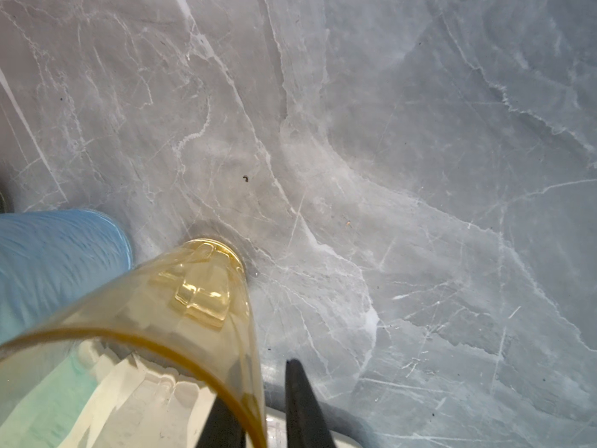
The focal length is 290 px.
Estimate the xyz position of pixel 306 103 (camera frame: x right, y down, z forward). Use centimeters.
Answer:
(0.5, -7.7, 19.3)

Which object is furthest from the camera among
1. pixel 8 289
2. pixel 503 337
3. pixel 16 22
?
pixel 503 337

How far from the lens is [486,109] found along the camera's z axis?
0.208 meters

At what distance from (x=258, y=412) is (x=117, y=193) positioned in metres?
0.170

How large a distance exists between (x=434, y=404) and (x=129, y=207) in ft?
0.862

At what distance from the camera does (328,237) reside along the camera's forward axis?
208 mm

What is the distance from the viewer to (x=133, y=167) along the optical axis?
18.5 centimetres

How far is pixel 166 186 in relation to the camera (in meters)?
0.190

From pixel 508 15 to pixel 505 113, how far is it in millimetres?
60

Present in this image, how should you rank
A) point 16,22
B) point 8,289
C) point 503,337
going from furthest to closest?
1. point 503,337
2. point 16,22
3. point 8,289

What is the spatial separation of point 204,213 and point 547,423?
0.984ft

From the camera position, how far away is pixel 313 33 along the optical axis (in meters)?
0.187

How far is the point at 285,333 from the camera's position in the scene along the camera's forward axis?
0.214 metres

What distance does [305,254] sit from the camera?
0.681ft

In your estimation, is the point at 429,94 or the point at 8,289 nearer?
the point at 8,289

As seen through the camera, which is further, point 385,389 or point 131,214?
point 385,389

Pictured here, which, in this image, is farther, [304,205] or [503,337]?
[503,337]

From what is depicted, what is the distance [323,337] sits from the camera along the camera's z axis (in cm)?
21.8

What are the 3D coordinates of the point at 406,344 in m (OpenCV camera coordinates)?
(0.078, 0.083, 0.226)

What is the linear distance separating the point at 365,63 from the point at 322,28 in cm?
3.6

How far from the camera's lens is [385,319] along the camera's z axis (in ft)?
0.726

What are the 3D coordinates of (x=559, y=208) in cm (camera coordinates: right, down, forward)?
(18.3, -1.1, 22.4)

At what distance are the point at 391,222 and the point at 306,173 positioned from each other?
68 millimetres
